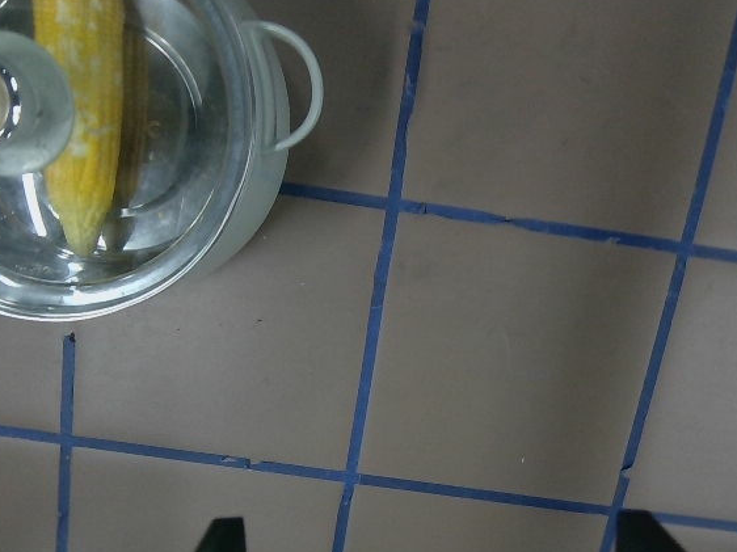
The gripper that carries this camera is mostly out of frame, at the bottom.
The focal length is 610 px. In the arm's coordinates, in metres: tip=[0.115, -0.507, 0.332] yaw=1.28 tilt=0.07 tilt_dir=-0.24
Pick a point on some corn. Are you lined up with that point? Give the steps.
Corn: at (78, 24)
Going straight down, the gripper lands at: (395, 305)
Error right in the image ≈ -0.186 m
Error up in the image ≈ 0.191 m
Image right, in the arm's axes = (cos(yaw), sin(yaw)) = (cos(1.28), sin(1.28)) = (0.287, 0.958)
Image up, in the arm's axes = (-sin(yaw), cos(yaw)) = (-0.958, 0.287)
Move = error right * image right + error up * image up = -0.186 * (0.287, 0.958) + 0.191 * (-0.958, 0.287) = (-0.236, -0.123) m
Target = tip + move = (0.115, -0.507) + (-0.236, -0.123) = (-0.121, -0.630) m
Length of the move = sqrt((-0.236)^2 + (-0.123)^2) = 0.266 m
Lined up (within 0.02 m)? 0.266 >= 0.02, so no
